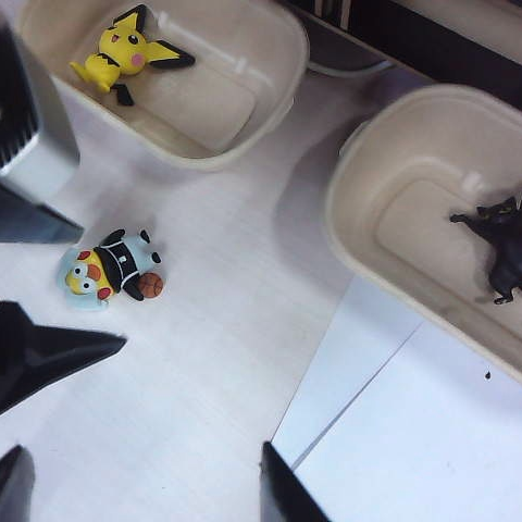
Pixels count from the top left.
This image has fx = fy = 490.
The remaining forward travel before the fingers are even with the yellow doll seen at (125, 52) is 11.9 inches.
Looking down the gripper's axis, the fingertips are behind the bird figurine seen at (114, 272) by 7.1 inches.
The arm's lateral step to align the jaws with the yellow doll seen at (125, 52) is 1.8 inches to the left.
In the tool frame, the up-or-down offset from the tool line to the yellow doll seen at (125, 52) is 1.0 inches up.
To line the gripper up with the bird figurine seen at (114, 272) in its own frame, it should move 1.6 inches to the left and 3.0 inches down.
